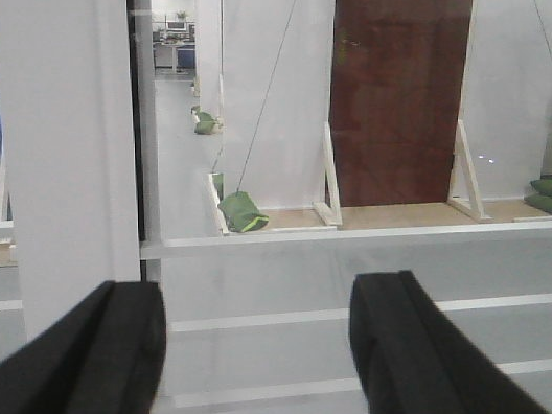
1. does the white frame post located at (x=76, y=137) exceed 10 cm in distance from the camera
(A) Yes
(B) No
(A) Yes
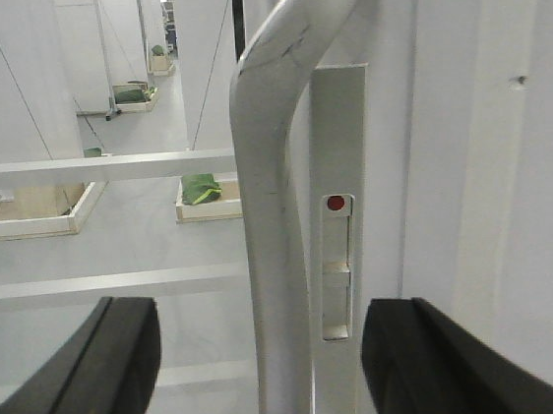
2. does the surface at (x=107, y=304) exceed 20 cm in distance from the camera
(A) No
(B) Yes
(A) No
